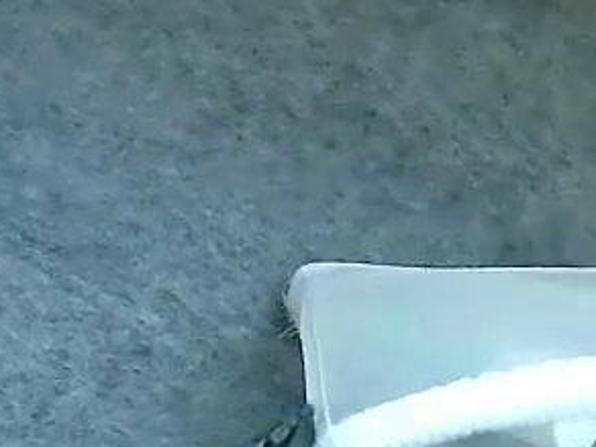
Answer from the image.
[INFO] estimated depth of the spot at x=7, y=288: 12.3 inches
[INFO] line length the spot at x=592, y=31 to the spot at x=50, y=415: 10.6 inches
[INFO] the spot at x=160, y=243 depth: 12.8 inches
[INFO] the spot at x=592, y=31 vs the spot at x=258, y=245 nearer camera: the spot at x=258, y=245
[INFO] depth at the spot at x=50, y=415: 11.7 inches
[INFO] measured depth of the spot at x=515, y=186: 14.1 inches
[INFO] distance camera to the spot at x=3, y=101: 13.4 inches
